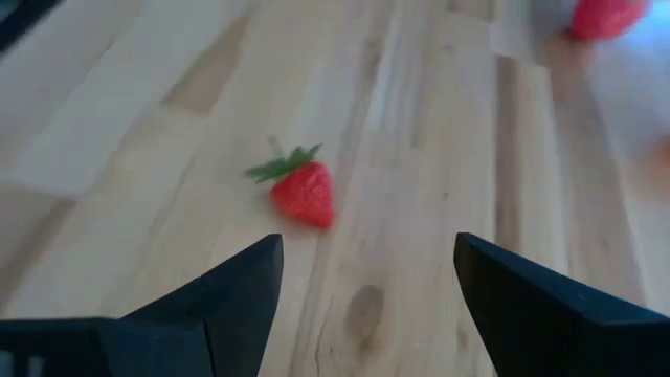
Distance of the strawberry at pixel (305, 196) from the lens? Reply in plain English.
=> Seen from the camera, the strawberry at pixel (305, 196) lies at a depth of 6.6 in.
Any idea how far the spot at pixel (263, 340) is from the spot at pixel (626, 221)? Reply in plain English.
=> Measured in 3D, the distance from the spot at pixel (263, 340) to the spot at pixel (626, 221) is 9.2 in.
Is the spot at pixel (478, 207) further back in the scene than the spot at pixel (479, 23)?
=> No
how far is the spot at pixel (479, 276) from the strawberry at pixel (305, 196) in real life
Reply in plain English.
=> Taking depth into account, the strawberry at pixel (305, 196) and the spot at pixel (479, 276) are 3.8 in apart.
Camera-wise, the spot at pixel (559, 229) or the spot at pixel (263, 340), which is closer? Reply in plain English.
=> Between the spot at pixel (559, 229) and the spot at pixel (263, 340), the lens is nearest to the spot at pixel (263, 340).
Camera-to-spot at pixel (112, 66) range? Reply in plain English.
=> From the lens, the spot at pixel (112, 66) is about 8.5 in away.
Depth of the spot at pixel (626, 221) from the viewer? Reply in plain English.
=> The spot at pixel (626, 221) lies at roughly 8.3 in from the camera.
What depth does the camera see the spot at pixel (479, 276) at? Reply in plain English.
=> The camera is separated from the spot at pixel (479, 276) by 3.6 in.
